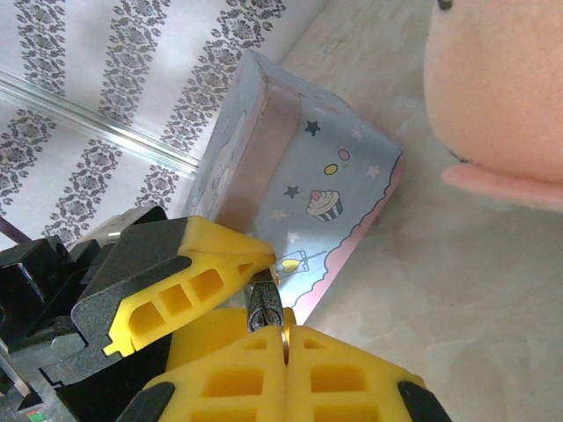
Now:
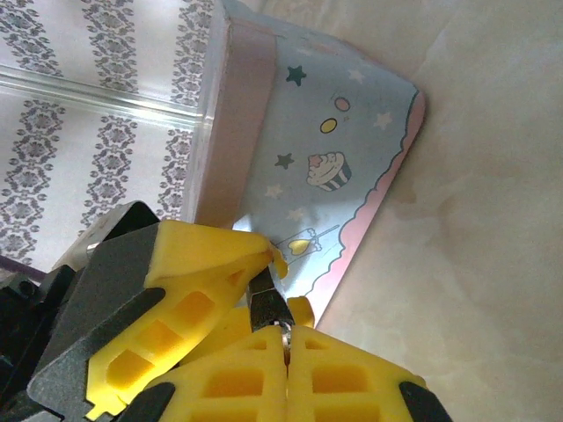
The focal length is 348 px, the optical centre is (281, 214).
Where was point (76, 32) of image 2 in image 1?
[93, 62]
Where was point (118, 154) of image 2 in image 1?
[97, 176]
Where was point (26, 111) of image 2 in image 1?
[17, 118]
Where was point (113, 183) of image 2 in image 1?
[84, 202]
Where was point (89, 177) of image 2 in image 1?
[62, 191]
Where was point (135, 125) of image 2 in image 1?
[120, 153]
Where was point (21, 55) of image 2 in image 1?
[31, 70]
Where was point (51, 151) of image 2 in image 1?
[31, 160]
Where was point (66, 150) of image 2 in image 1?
[46, 162]
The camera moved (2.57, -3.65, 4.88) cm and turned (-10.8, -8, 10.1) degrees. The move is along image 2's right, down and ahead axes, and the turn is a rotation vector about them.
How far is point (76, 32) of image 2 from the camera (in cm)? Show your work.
Same point in image 1: (93, 62)
Lens distortion: small
With the camera's turn undone = (93, 62) rotated by (10.8, 8, -10.1) degrees = (108, 25)
Parallax in x = 108 − 76 = 32 px
Pixels from centre = 108 − 281 = -173 px
Depth = (focal length × move right − pixels from centre × move ahead) ÷ parallax = (348 × 2.57 − (-173) × 4.88) ÷ 32 = (894.36 − (-844.24)) ÷ 32 = 1738.6 ÷ 32 = 54.3 cm
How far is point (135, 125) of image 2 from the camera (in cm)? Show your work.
Same point in image 1: (120, 153)
Lens distortion: small
With the camera's turn undone = (120, 153) rotated by (10.8, 8, -10.1) degrees = (156, 113)
Parallax in x = 156 − 135 = 21 px
Pixels from centre = 156 − 281 = -125 px
Depth = (focal length × move right − pixels from centre × move ahead) ÷ parallax = (348 × 2.57 − (-125) × 4.88) ÷ 21 = (894.36 − (-610)) ÷ 21 = 1504.36 ÷ 21 = 71.6 cm
